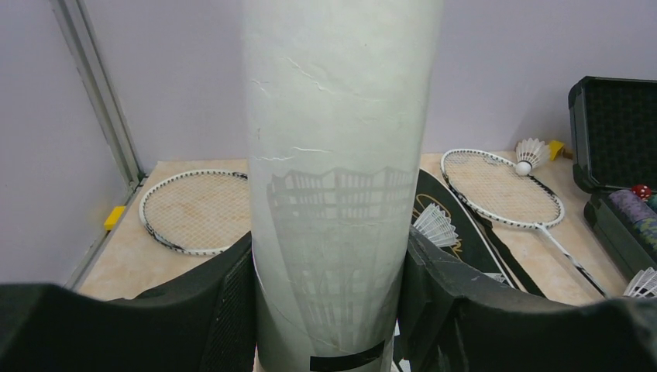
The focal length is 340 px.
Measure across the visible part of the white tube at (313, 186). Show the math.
Actual size ≈ 4.7 cm
Endpoints: (250, 186), (414, 186)
Apparent size = 414 − 250 = 164 px
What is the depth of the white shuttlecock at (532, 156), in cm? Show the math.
Actual size ≈ 6.1 cm
Endpoints: (516, 156), (548, 157)
Apparent size = √((548 − 516)² + (157 − 156)²) = 32 px
Depth = focal length × actual size / apparent size = 340 × 6.1 / 32 = 64.8 cm
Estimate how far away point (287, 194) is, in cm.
8.9
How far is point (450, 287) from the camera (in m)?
0.076
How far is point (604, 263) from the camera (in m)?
0.471
